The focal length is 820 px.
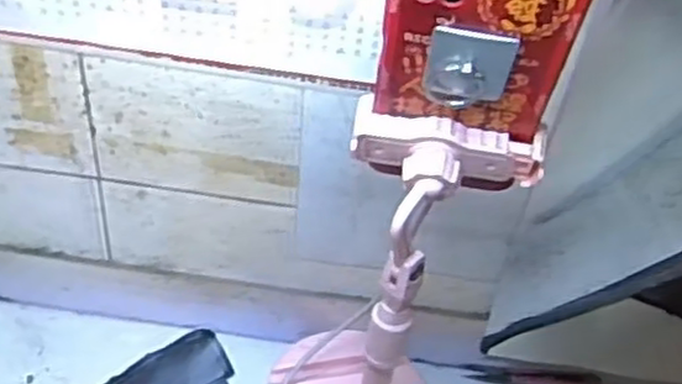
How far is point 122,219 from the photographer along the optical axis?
56.8 cm

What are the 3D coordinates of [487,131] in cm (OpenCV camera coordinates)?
(6.8, -2.8, 38.8)

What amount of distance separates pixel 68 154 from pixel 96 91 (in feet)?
0.198

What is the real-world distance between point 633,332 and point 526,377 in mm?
84

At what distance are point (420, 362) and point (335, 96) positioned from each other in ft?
0.768

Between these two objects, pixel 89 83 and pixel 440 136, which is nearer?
pixel 440 136

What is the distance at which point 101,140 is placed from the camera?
0.522 metres

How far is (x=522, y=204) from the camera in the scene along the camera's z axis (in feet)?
1.678

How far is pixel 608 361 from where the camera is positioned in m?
0.580

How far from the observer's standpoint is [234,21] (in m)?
0.449

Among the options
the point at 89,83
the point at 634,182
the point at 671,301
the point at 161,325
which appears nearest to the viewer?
the point at 634,182

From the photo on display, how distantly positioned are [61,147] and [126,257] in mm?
101

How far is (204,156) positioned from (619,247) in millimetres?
256

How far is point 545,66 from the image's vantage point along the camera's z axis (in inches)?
13.49

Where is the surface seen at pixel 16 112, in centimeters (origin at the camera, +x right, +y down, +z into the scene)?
(-20.1, -4.9, 51.4)

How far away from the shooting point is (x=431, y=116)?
38.6 centimetres

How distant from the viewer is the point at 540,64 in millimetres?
343

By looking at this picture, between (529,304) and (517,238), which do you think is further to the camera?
(517,238)

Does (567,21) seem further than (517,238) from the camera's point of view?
No

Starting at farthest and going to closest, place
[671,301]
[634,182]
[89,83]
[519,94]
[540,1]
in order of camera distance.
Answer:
[671,301]
[89,83]
[634,182]
[519,94]
[540,1]

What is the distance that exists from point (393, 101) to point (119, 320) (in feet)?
1.098

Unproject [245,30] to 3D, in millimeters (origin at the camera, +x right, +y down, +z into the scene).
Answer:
(-52, -87, 451)

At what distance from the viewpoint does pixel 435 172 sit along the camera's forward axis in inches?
14.98
